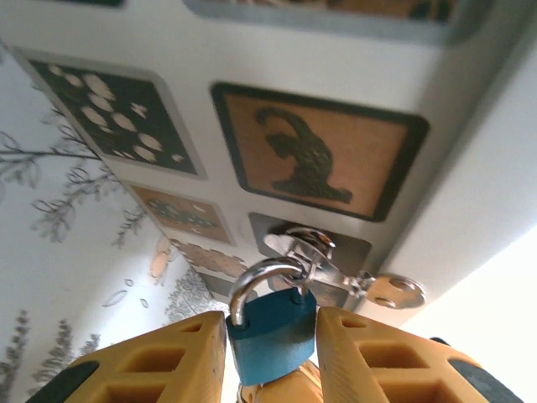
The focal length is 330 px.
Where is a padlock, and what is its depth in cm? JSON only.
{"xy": [273, 332], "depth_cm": 8.3}
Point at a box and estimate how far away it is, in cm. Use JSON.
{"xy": [252, 60], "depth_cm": 4.2}
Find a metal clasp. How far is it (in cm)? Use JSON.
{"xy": [305, 252], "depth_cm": 8.0}
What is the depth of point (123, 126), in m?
0.061
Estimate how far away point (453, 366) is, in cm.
6.0
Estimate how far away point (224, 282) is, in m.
0.152
